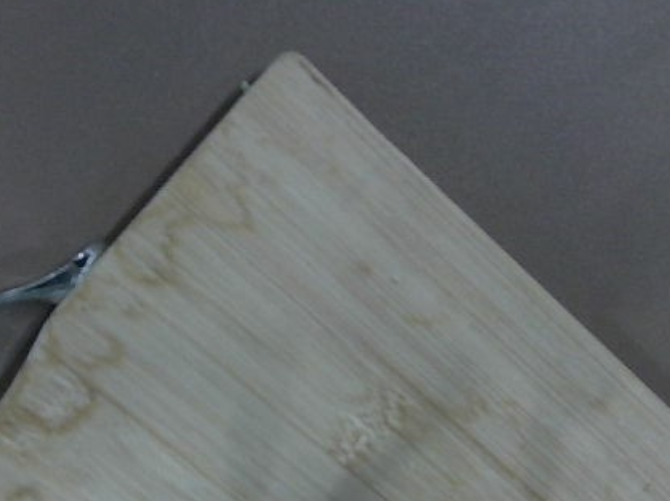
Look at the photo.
estimated depth of the spot at pixel (444, 248) (millimeters): 172
depth at the spot at pixel (403, 76) (millimeters): 180
estimated 3D distance, the spot at pixel (340, 421) to the spot at pixel (403, 76) (millimeters): 84
camera range to the spot at pixel (330, 164) (millimeters): 165
distance from camera to the spot at pixel (340, 421) (millimeters): 175
the spot at pixel (513, 340) distance from viewpoint (millimeters): 178
the spot at pixel (444, 248) ↔ the spot at pixel (188, 370) distance (millimeters): 65
spatial distance the spot at pixel (513, 340) to the spot at pixel (330, 164) (millimeters): 61
